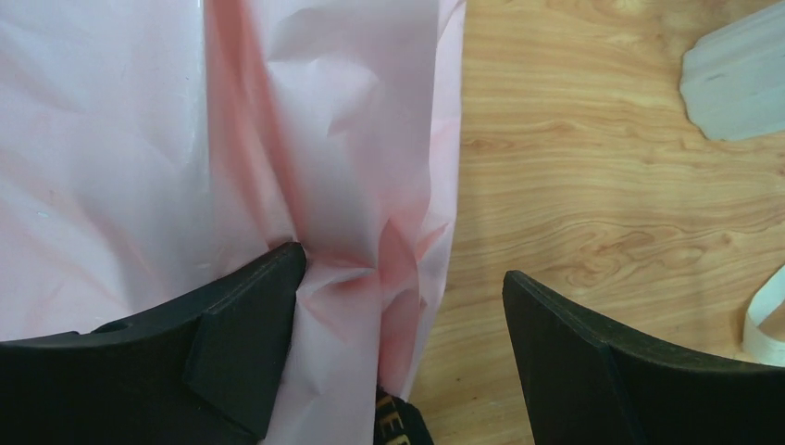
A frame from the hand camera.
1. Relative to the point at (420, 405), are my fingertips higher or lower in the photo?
higher
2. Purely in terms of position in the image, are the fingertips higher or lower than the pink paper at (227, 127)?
lower
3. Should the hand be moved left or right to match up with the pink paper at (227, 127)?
left
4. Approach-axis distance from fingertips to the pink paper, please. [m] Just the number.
0.032
